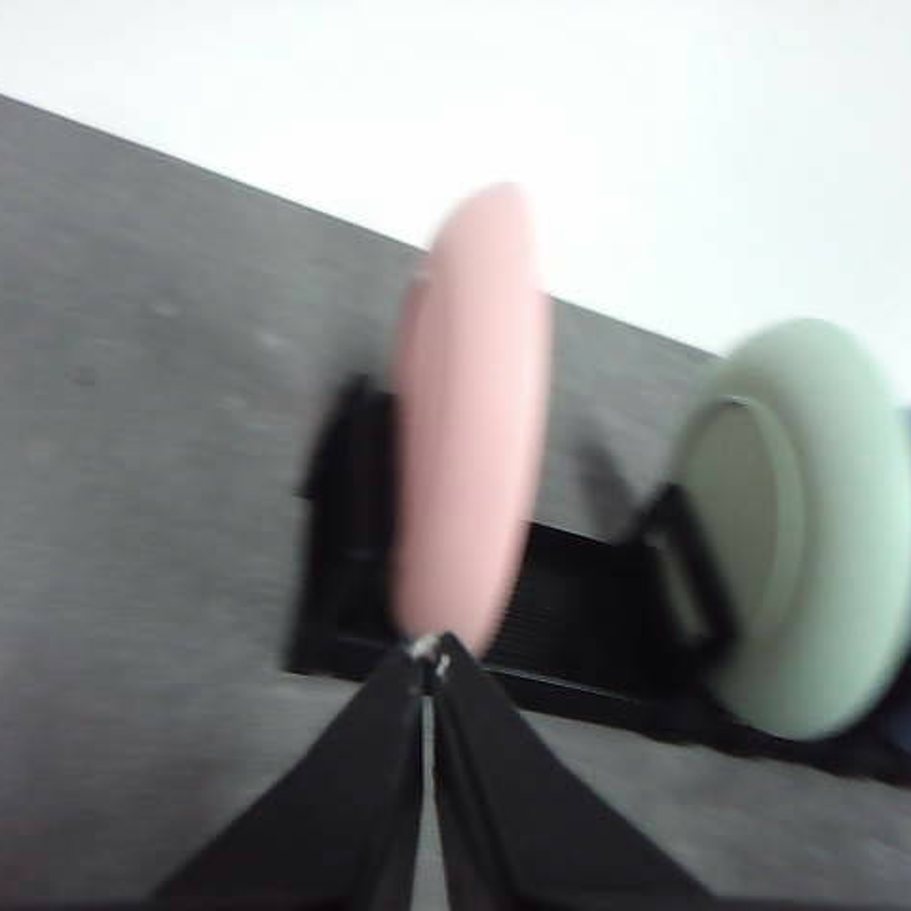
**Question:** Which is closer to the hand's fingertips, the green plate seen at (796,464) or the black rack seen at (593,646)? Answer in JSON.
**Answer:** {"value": "green plate"}

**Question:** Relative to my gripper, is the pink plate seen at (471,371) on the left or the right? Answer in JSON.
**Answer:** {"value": "right"}

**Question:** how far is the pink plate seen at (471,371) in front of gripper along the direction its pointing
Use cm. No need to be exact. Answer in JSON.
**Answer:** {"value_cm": 16}

